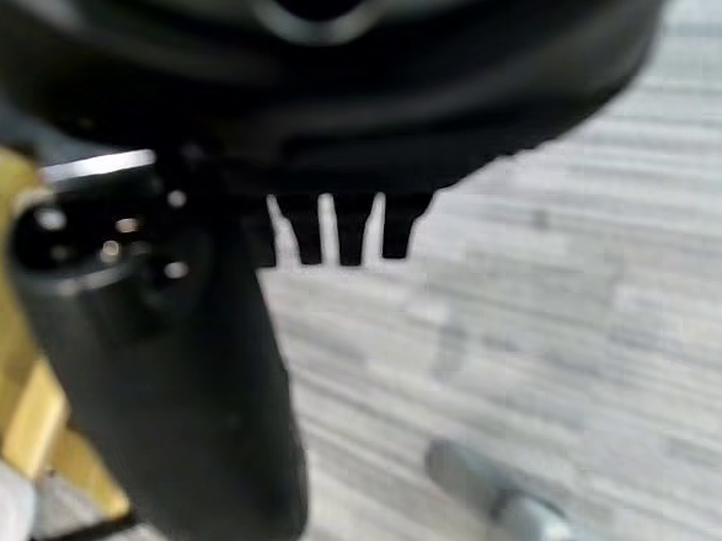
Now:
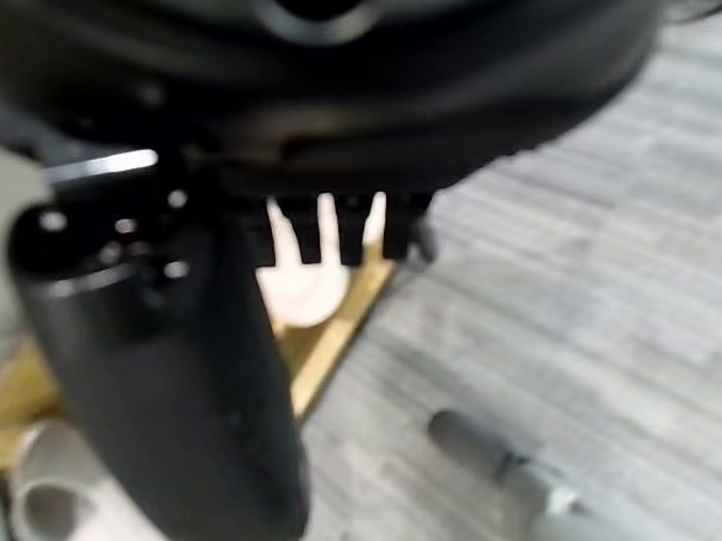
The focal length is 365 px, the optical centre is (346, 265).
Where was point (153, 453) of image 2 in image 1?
on the gripper
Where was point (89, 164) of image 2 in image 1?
moved
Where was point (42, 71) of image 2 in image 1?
on the gripper
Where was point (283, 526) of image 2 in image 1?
on the gripper
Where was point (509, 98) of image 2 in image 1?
on the gripper
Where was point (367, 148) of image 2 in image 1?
on the gripper
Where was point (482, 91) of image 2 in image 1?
on the gripper
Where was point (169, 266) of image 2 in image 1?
on the gripper
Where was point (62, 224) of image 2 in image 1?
on the gripper
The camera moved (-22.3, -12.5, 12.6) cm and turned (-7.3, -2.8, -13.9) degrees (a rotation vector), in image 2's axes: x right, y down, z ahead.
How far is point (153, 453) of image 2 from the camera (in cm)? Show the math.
Match in image 1: it moves with the camera, so can't triangulate
Depth ~ 5.7 cm
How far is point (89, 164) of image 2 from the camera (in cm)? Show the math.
Match in image 1: it moved, so can't triangulate
Depth ~ 5.0 cm
